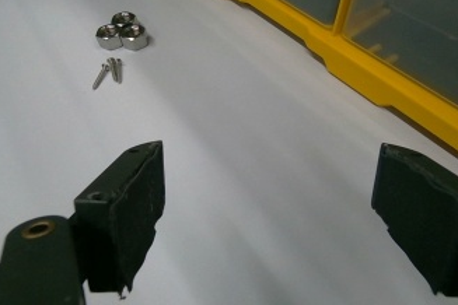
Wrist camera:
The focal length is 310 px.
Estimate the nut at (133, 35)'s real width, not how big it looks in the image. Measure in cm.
2.1
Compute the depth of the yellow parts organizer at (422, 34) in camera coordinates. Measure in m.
0.187
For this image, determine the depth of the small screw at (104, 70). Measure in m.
0.248
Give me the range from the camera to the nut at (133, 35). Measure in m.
0.259
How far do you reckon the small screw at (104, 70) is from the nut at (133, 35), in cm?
4.0
